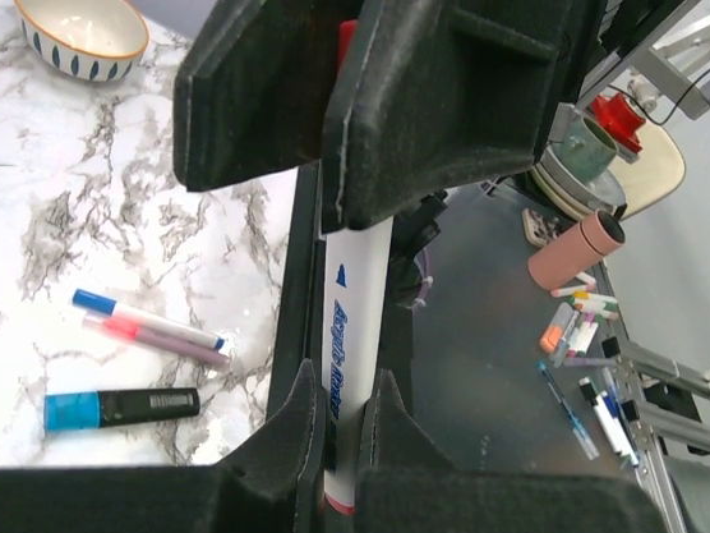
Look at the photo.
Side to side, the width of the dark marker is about 1.0 inches.
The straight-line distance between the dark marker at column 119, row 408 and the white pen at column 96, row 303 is 3.6 inches.
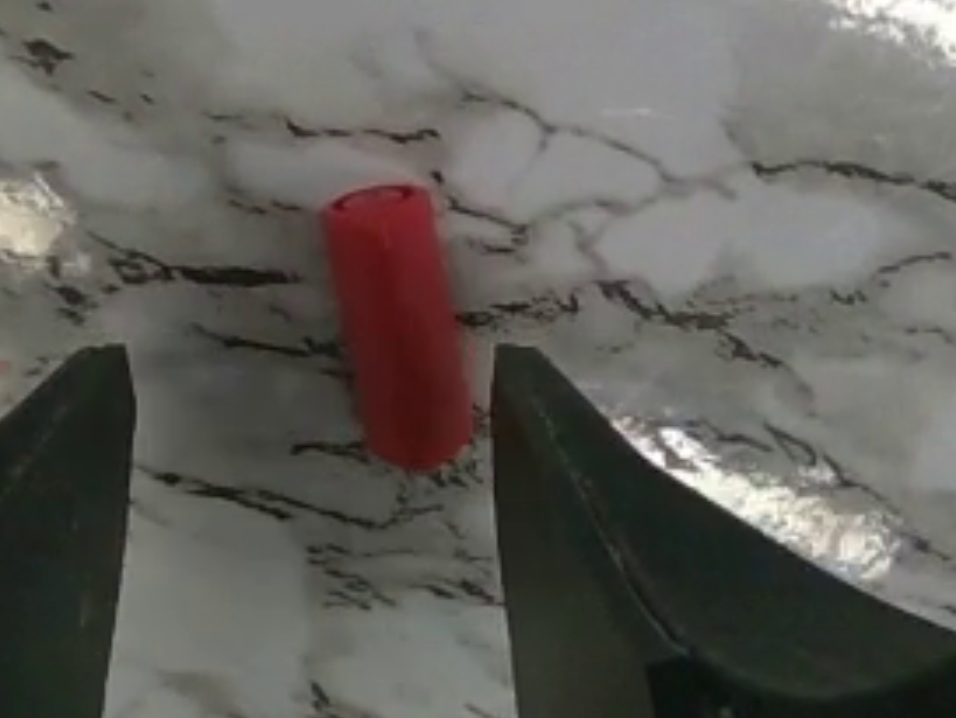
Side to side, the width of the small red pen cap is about 0.5 inches.
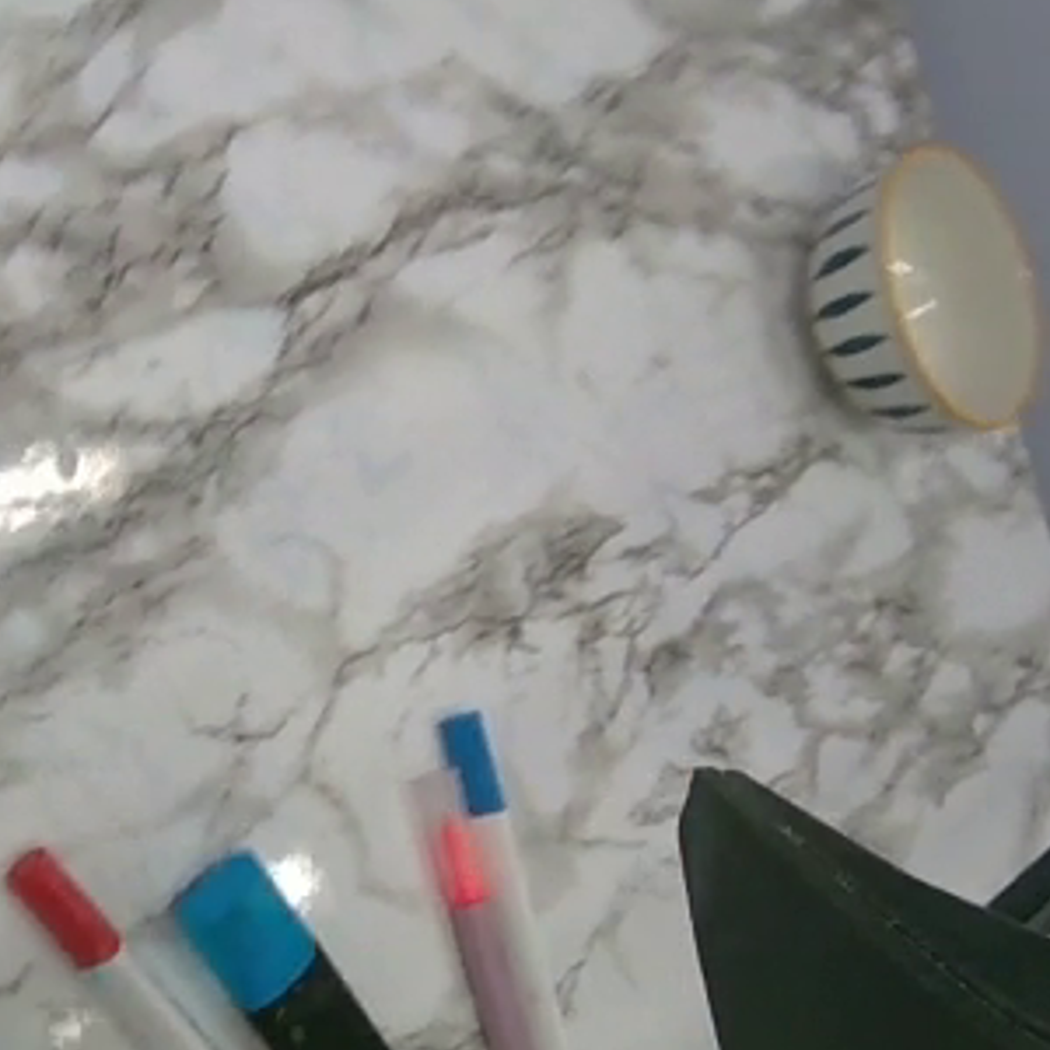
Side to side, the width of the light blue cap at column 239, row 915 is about 1.0 inches.
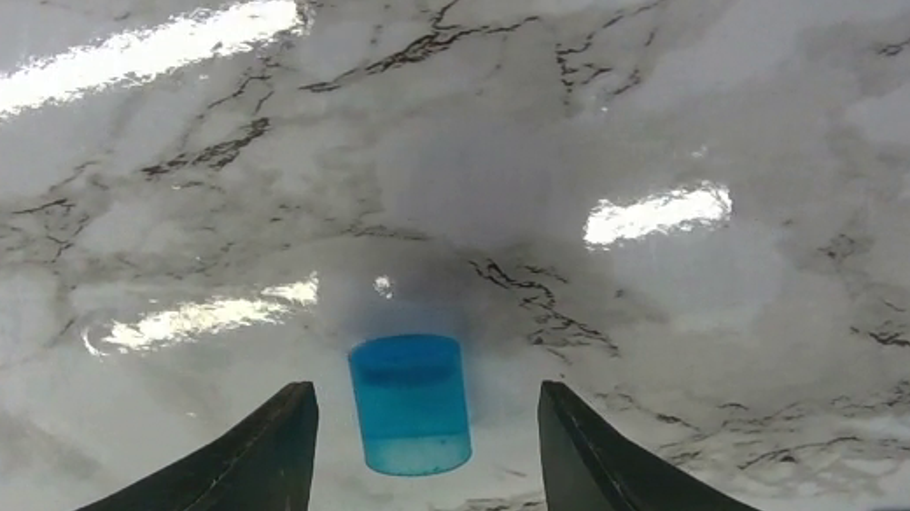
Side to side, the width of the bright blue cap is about 1.0 inches.
